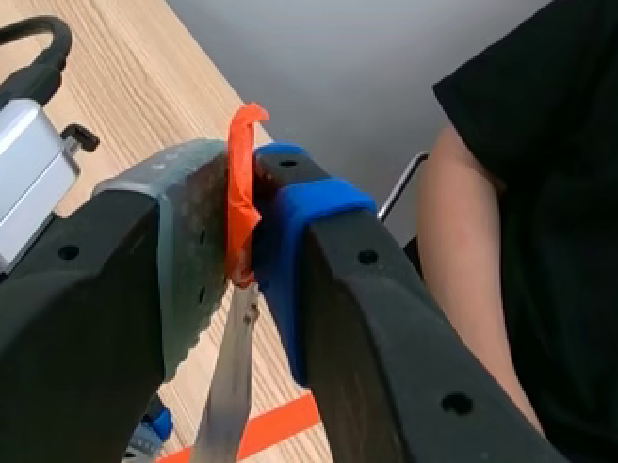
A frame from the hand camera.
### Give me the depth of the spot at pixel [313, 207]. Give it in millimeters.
about 105 mm

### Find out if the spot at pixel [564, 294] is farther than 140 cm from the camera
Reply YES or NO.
NO

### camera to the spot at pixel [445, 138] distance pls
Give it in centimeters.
about 75.8 cm

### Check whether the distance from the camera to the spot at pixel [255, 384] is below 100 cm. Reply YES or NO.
YES

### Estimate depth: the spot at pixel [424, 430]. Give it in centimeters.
about 6.6 cm

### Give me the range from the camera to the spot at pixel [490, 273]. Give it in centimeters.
about 70.2 cm

